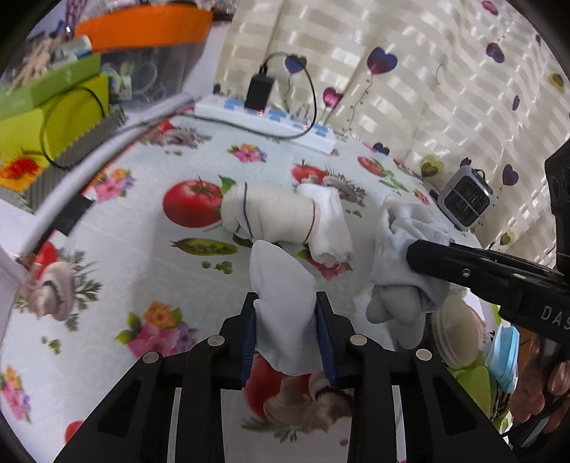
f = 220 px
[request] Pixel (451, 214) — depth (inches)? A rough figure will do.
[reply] 16 inches.
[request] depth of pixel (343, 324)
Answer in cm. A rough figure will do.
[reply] 9 centimeters.
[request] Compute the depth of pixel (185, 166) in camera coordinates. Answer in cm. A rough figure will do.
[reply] 23 centimeters.
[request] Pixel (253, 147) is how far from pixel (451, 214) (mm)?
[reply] 457 millimeters.
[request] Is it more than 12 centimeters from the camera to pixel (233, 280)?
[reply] Yes.
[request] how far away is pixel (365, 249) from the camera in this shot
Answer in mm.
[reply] 240 millimeters.
